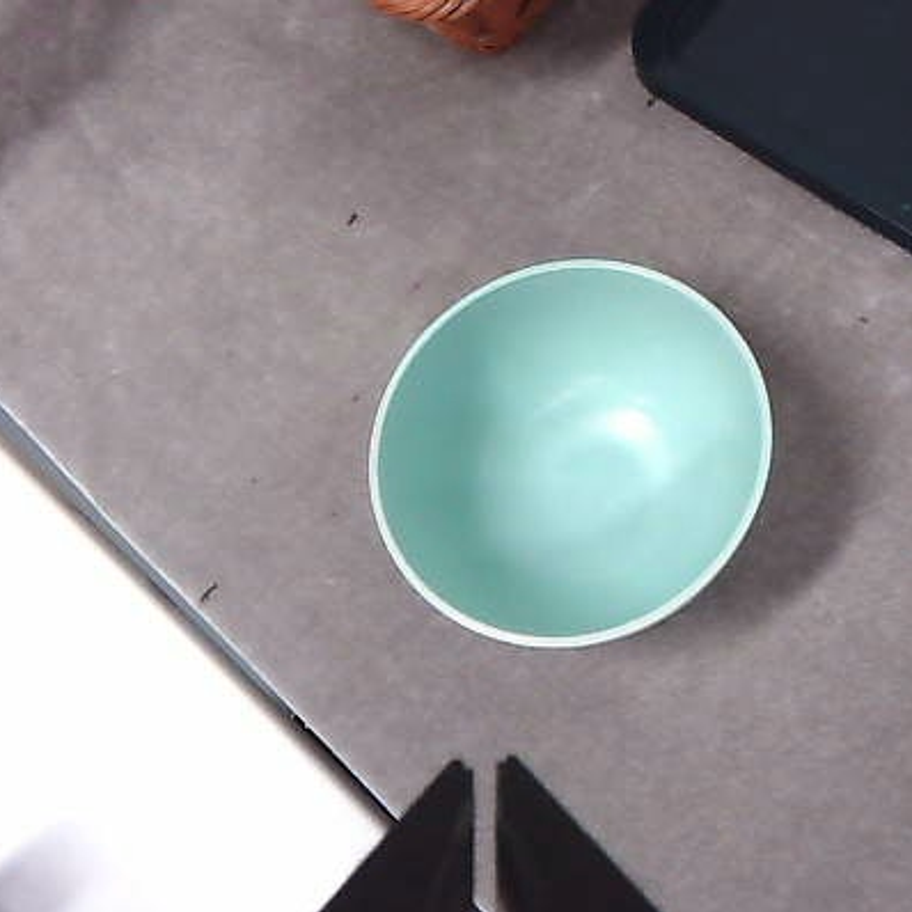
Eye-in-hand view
Q1. What would you say the width of the teal bowl is?
A1. 4.8 inches

